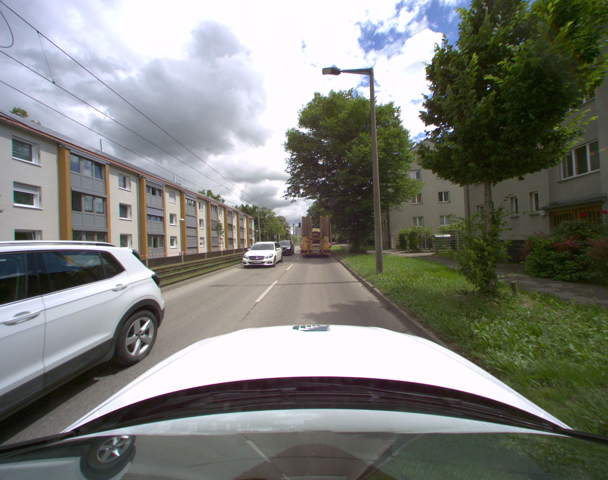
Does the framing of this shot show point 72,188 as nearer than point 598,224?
No

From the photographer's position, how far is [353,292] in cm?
642

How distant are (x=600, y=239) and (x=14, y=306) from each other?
10.7 metres

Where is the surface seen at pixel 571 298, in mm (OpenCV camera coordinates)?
(5318, 1190, 4589)

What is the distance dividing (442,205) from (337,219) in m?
12.8

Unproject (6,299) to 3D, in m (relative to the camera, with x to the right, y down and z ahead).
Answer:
(-2.35, 0.47, 1.77)

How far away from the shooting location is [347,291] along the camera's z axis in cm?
669

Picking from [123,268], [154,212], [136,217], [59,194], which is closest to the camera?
[123,268]

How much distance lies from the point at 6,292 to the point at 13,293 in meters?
0.03

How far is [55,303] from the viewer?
6.73 feet

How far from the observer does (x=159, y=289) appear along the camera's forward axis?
3395 mm

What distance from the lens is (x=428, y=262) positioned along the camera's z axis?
32.5 feet

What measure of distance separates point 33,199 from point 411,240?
86.9 feet

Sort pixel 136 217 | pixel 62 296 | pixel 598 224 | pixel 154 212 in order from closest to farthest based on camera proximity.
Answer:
1. pixel 62 296
2. pixel 598 224
3. pixel 136 217
4. pixel 154 212

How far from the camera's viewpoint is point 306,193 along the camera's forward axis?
64.5 ft

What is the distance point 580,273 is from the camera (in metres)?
6.02

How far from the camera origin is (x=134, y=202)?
21186 millimetres

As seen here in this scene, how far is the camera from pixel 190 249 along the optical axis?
29.5 meters

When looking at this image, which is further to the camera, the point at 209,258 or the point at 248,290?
the point at 209,258

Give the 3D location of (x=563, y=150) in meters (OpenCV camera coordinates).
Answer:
(4.36, -1.49, 3.89)

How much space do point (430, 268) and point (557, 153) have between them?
471cm

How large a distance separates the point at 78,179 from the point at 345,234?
19899 mm

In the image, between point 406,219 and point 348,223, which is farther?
point 406,219
